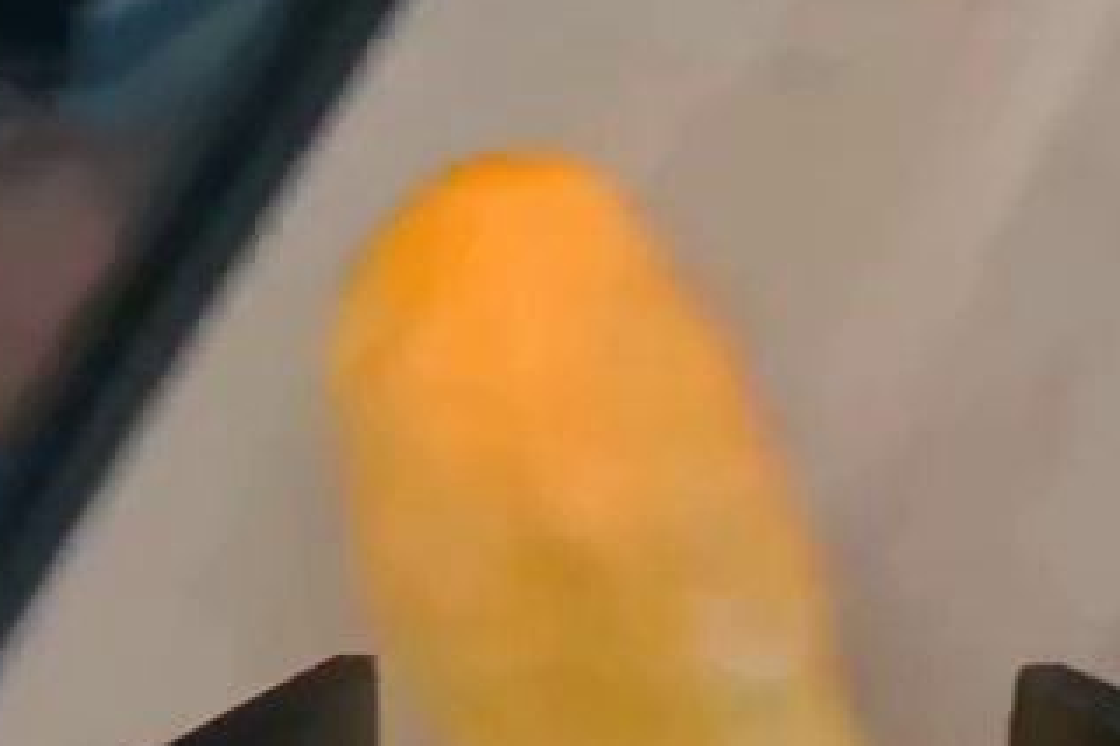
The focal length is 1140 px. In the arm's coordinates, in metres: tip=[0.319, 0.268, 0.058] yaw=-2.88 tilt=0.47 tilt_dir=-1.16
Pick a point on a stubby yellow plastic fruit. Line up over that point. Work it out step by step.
Stubby yellow plastic fruit: at (603, 586)
Going straight down, the gripper lands at: (712, 674)
Gap right in the picture ≈ -0.012 m
Gap up in the picture ≈ 0.012 m
Picture right, in the arm's axes = (cos(yaw), sin(yaw)) = (cos(-2.88), sin(-2.88)) = (-0.966, -0.259)
Picture up, in the arm's axes = (-sin(yaw), cos(yaw)) = (0.259, -0.966)
Move = gap right * picture right + gap up * picture up = -0.012 * (-0.966, -0.259) + 0.012 * (0.259, -0.966) = (0.015, -0.008) m
Target = tip + move = (0.319, 0.268) + (0.015, -0.008) = (0.334, 0.260) m
Length of the move = sqrt(0.015^2 + (-0.008)^2) = 0.017 m
Lined up to begin with (within 0.02 m)? 0.017 < 0.02, so yes
